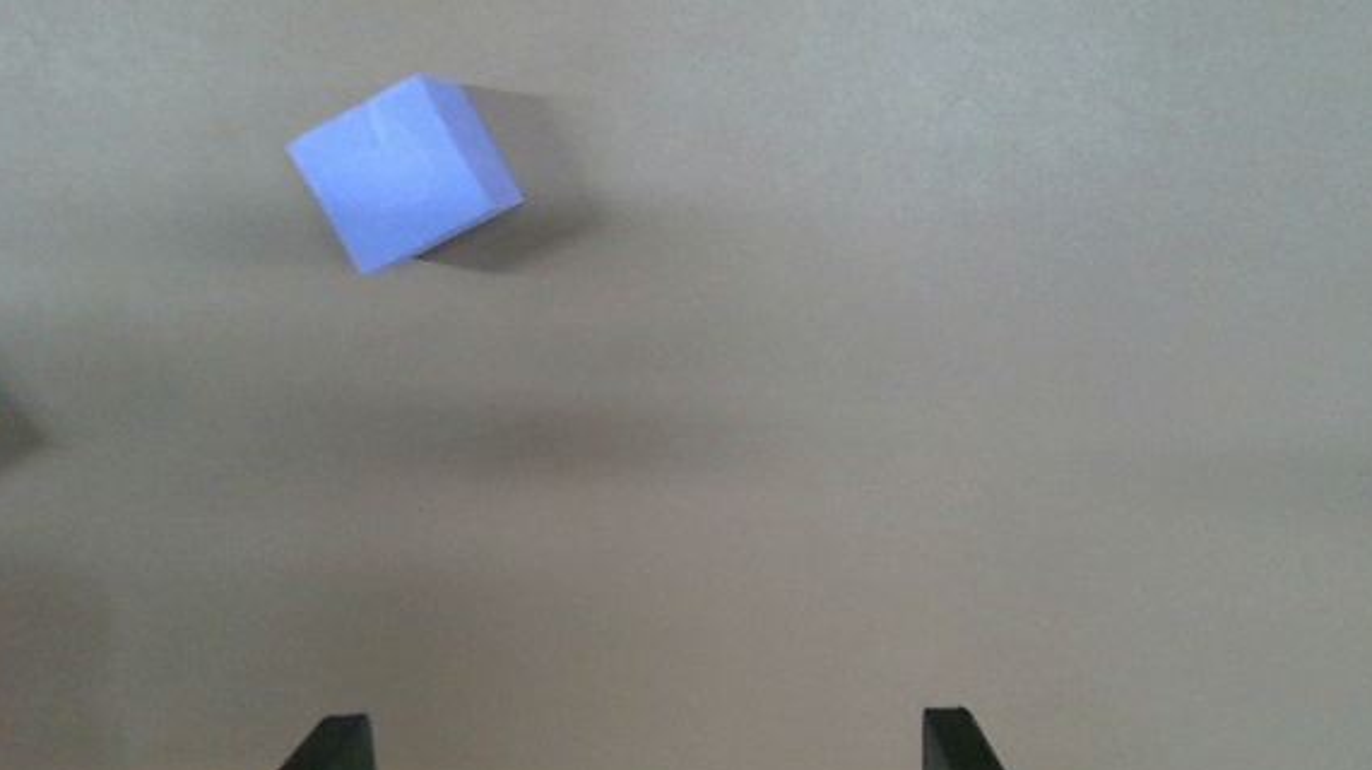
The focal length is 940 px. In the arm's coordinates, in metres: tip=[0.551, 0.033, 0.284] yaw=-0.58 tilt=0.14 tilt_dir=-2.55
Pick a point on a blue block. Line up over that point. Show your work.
Blue block: pixel (405, 169)
Spot straight below the gripper: (718, 359)
Gap right in the picture: about -0.120 m
Gap up in the picture: about 0.092 m
Picture right, in the arm's axes = (cos(yaw), sin(yaw)) = (cos(-0.58), sin(-0.58)) = (0.836, -0.548)
Picture up, in the arm's axes = (-sin(yaw), cos(yaw)) = (0.548, 0.836)
Move = gap right * picture right + gap up * picture up = -0.120 * (0.836, -0.548) + 0.092 * (0.548, 0.836) = (-0.050, 0.143) m
New position = tip + move = (0.551, 0.033) + (-0.050, 0.143) = (0.501, 0.176) m
Length of the move = sqrt((-0.050)^2 + 0.143^2) = 0.151 m
Lined up already (within 0.02 m)? 0.151 >= 0.02, so no
